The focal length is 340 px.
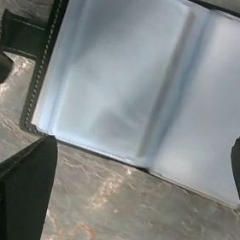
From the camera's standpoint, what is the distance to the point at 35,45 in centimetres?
19.2

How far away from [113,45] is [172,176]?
7.9 centimetres

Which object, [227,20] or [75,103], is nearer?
[227,20]

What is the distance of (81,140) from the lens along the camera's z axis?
0.636ft

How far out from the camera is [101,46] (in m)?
0.180

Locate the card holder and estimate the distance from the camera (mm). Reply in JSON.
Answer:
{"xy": [175, 79], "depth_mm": 178}

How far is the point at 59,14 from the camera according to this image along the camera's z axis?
0.600 feet

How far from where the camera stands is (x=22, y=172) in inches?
4.43

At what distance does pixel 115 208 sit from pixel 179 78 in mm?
93

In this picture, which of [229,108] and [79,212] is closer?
[229,108]

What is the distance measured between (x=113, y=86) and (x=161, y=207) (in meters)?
0.083

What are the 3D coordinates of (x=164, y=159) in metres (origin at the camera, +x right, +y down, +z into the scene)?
(0.025, 0.022, 0.188)

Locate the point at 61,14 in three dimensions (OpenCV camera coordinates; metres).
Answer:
(-0.031, -0.057, 0.182)

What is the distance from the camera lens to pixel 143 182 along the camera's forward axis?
0.208 meters

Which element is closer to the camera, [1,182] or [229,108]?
[1,182]

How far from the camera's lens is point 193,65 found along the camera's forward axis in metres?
0.175

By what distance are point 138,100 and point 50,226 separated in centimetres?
10.4

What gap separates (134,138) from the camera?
18.9 centimetres
